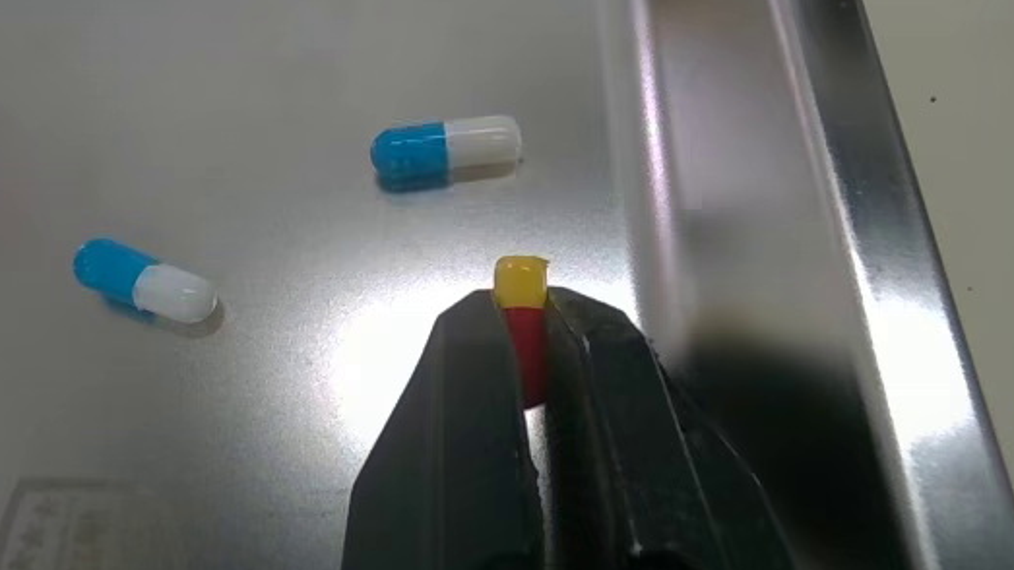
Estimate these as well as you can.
Q: If the robot was trying to centre the blue-white capsule at 125,274, did its aim overshoot to the right?
A: yes
Q: To move the blue-white capsule at 125,274 to the centre of the picture, should it be slid right or left?
A: right
